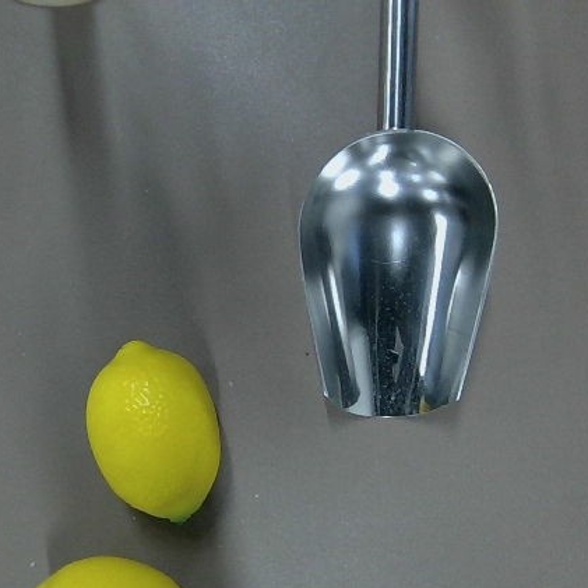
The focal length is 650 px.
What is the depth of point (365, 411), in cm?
34.3
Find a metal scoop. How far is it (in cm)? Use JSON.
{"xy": [398, 280], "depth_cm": 32.7}
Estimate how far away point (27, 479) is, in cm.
36.9
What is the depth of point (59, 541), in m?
0.367
